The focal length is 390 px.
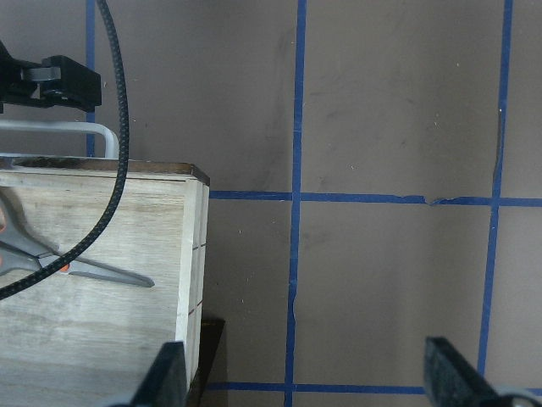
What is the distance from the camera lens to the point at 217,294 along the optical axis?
0.48 meters

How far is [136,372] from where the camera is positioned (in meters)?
0.35

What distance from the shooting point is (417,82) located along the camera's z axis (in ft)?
1.49

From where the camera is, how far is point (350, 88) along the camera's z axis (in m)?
0.46

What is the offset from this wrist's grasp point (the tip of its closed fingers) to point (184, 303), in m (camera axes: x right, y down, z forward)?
(-0.082, 0.020, 0.150)

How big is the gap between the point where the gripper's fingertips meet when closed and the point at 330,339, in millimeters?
346

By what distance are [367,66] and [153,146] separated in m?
0.27

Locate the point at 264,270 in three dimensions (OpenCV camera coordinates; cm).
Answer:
(-0.9, 8.0, 47.6)

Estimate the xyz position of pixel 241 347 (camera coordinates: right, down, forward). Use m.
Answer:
(-0.037, 0.175, 0.485)

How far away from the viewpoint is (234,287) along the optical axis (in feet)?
1.57

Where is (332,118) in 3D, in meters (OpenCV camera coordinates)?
(0.070, -0.101, 0.459)

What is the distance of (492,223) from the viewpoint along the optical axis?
470 mm

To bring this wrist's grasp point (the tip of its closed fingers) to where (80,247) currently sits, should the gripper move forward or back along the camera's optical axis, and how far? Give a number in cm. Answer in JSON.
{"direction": "forward", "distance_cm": 12.2}

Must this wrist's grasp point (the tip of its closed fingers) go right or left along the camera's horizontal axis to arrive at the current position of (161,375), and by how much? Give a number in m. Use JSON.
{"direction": "left", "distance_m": 0.046}

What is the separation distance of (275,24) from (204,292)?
1.071 ft

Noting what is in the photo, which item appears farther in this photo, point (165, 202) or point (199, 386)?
point (165, 202)

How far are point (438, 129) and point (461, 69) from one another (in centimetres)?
7.2

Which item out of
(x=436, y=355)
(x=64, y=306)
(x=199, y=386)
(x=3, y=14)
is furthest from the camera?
(x=3, y=14)

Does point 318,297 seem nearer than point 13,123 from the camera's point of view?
No

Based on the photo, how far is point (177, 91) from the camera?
45.6 cm

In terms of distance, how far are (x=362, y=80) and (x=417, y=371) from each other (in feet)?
1.18

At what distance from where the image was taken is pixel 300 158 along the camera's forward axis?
1.519 feet

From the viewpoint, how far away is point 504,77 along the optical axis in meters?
0.45

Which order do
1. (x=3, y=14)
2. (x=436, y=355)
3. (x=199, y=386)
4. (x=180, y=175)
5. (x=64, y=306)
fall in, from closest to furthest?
(x=436, y=355), (x=180, y=175), (x=199, y=386), (x=64, y=306), (x=3, y=14)

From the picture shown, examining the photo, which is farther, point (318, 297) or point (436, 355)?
point (318, 297)

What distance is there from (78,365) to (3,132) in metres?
0.29

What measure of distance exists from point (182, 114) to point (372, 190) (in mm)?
240
